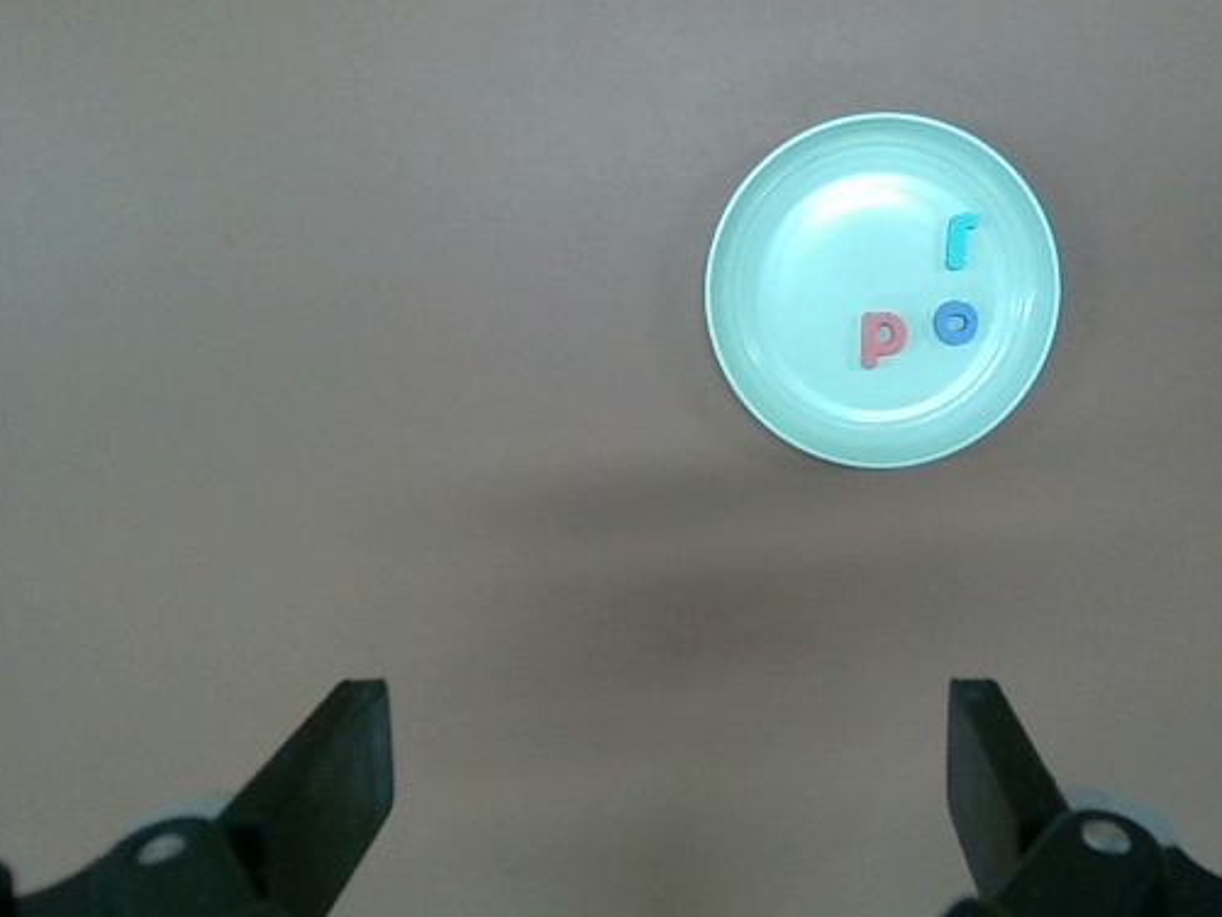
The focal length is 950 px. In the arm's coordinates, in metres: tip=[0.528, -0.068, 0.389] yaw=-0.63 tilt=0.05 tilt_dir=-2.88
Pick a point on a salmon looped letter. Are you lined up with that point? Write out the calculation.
Salmon looped letter: at (881, 335)
Going straight down, the gripper lands at: (734, 370)
Gap right in the image ≈ 0.085 m
Gap up in the image ≈ 0.015 m
Image right, in the arm's axes = (cos(yaw), sin(yaw)) = (cos(-0.63), sin(-0.63)) = (0.808, -0.589)
Image up, in the arm's axes = (-sin(yaw), cos(yaw)) = (0.589, 0.808)
Move = gap right × image right + gap up × image up = 0.085 × (0.808, -0.589) + 0.015 × (0.589, 0.808) = (0.078, -0.038) m
Target = tip + move = (0.528, -0.068) + (0.078, -0.038) = (0.606, -0.106) m
Distance to move = √(0.078² + (-0.038)²) = 0.087 m
Lined up (within 0.02 m)? 0.087 ≥ 0.02, so no
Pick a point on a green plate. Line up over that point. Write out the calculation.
Green plate: at (786, 223)
Going straight down, the gripper lands at: (734, 370)
Gap right in the image ≈ 0.030 m
Gap up in the image ≈ 0.080 m
Image right, in the arm's axes = (cos(yaw), sin(yaw)) = (cos(-0.63), sin(-0.63)) = (0.808, -0.589)
Image up, in the arm's axes = (-sin(yaw), cos(yaw)) = (0.589, 0.808)
Move = gap right × image right + gap up × image up = 0.030 × (0.808, -0.589) + 0.080 × (0.589, 0.808) = (0.071, 0.047) m
Target = tip + move = (0.528, -0.068) + (0.071, 0.047) = (0.599, -0.021) m
Distance to move = √(0.071² + 0.047²) = 0.085 m
Lined up to begin with (within 0.02 m)? 0.085 ≥ 0.02, so no
